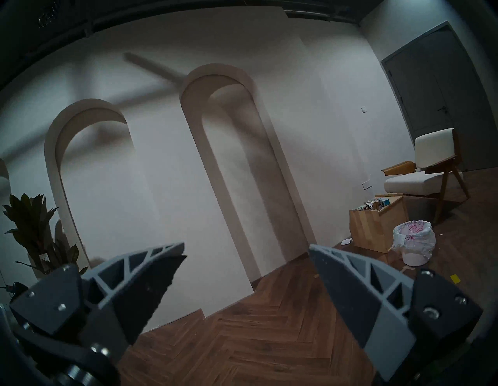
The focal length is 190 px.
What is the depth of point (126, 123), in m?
1.662
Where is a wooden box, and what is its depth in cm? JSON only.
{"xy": [370, 227], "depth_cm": 151.2}
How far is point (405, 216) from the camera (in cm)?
149.4
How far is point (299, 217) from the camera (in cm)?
206.4
